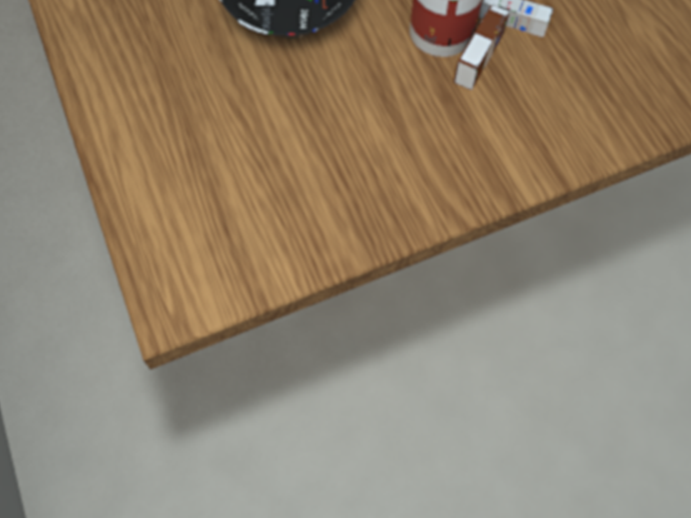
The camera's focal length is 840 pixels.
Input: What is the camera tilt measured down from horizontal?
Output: 68 deg
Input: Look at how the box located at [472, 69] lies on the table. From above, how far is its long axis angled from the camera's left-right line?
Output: 61 deg
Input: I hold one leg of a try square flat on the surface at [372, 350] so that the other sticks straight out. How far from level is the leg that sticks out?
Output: 90 deg
